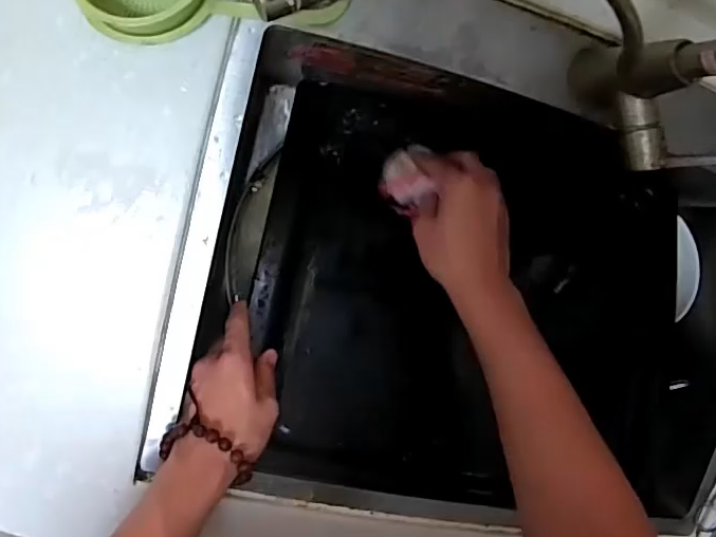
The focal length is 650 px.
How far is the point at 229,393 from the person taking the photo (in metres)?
0.48

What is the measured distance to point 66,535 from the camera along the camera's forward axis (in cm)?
47.6

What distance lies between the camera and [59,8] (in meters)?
0.42

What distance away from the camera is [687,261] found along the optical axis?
67.0 centimetres

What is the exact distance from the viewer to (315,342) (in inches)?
23.89

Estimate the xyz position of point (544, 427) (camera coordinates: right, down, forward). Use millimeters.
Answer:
(129, 106, 422)

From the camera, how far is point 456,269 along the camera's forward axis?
50.4cm

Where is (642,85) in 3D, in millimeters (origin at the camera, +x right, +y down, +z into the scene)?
(217, -135, 442)

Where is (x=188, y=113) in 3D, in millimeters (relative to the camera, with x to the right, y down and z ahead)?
(-120, -113, 449)

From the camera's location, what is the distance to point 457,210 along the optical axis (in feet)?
1.71

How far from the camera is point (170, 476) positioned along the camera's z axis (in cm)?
42.1

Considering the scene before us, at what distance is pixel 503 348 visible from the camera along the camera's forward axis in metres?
0.47
